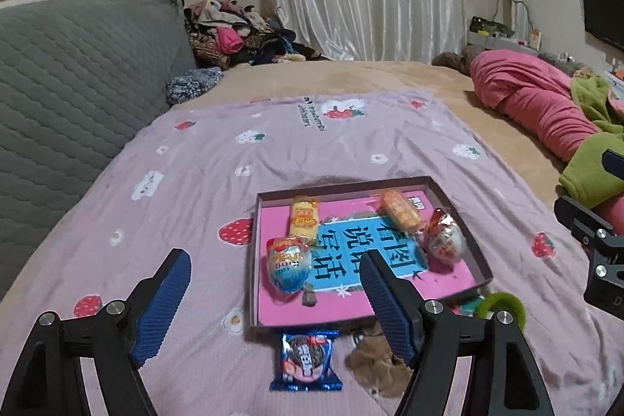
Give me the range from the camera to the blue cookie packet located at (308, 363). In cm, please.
Approx. 21.8 cm.
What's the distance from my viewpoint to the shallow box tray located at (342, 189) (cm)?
Approx. 43.3 cm.
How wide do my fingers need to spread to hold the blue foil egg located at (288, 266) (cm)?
Approx. 5.3 cm.
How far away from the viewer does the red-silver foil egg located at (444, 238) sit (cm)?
Approx. 28.7 cm.
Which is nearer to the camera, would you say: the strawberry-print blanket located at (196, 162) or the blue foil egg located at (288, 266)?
The blue foil egg.
